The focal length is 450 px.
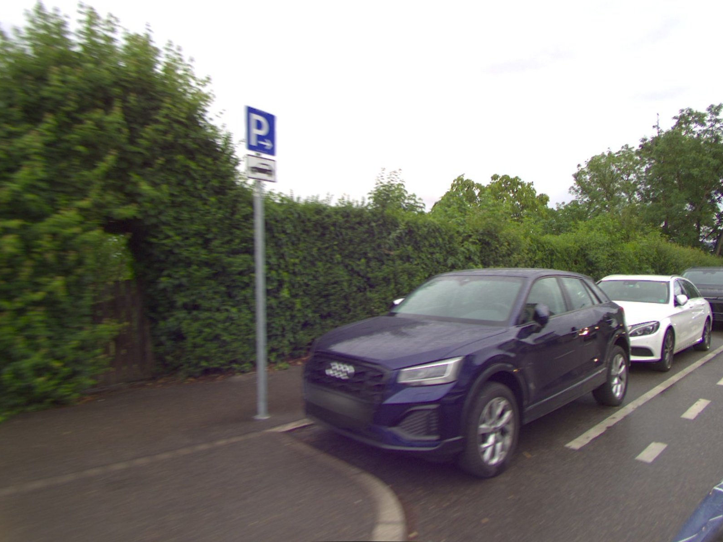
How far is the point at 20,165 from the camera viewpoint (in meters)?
4.30

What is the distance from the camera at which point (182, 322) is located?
5643 millimetres

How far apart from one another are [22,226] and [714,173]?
122 feet

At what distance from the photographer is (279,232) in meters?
6.48

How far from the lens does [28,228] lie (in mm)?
4339

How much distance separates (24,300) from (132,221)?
1394mm

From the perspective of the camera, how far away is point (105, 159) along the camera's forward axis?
4595 mm

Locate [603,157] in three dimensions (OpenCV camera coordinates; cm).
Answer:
(2657, -1198, 4880)

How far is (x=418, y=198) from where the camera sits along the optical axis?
408 inches

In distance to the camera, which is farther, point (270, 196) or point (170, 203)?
point (270, 196)

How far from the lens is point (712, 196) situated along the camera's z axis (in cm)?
3474

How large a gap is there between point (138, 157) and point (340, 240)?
3.23m

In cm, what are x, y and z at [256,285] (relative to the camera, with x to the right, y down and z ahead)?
(-149, 20, 640)

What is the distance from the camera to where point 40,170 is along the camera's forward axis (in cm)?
443

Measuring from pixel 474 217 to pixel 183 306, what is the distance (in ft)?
22.5

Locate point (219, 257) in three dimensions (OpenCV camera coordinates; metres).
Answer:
(-1.82, -0.16, 5.79)

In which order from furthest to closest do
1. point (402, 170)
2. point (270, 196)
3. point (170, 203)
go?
point (402, 170), point (270, 196), point (170, 203)

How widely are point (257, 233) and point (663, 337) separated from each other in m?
6.07

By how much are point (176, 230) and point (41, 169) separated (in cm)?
144

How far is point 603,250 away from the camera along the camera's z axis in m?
14.6

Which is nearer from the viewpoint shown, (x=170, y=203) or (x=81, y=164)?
(x=81, y=164)

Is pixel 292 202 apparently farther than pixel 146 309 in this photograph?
Yes

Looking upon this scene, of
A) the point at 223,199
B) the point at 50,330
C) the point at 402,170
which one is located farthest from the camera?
the point at 402,170
